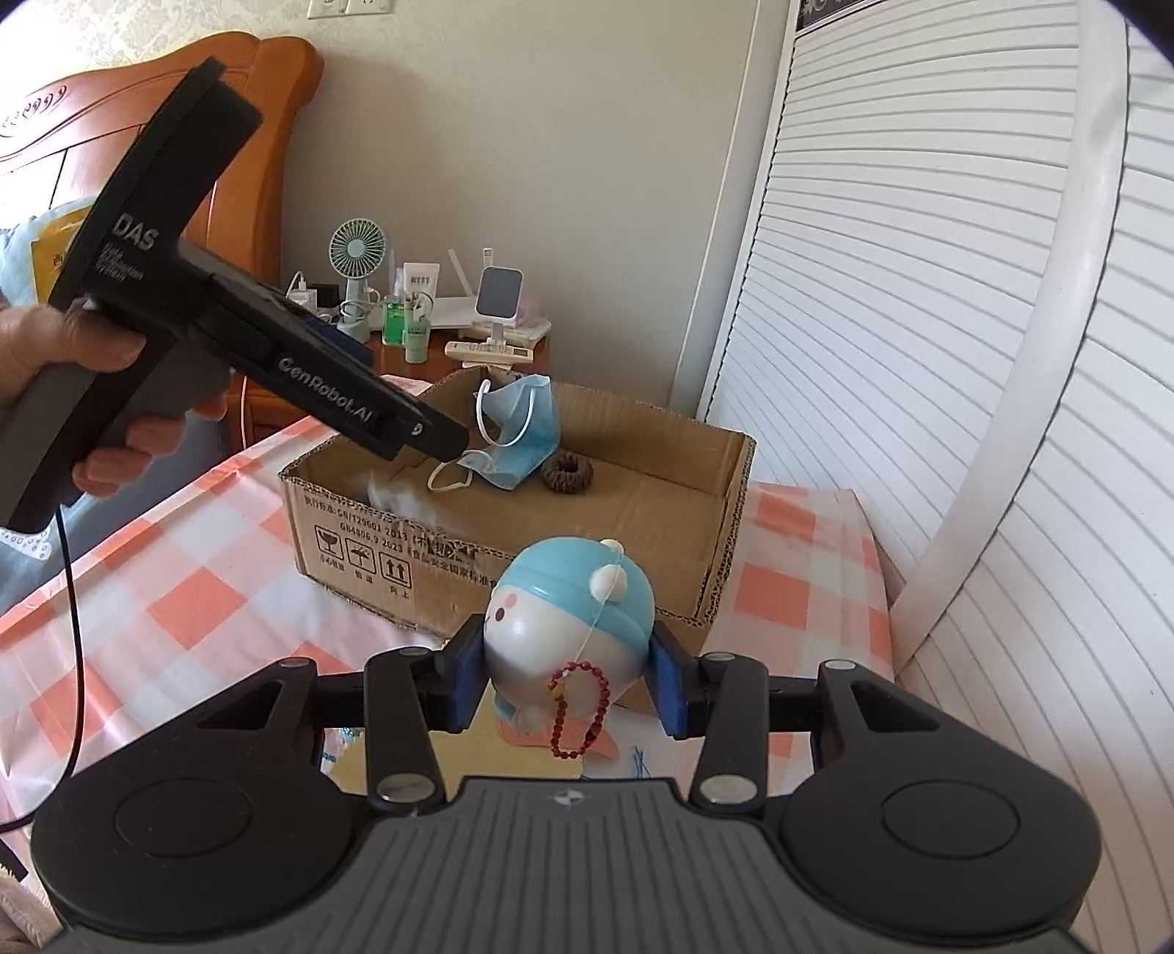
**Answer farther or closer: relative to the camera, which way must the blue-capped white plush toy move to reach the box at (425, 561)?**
farther

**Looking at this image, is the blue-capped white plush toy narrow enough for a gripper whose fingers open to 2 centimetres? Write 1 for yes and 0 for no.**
0

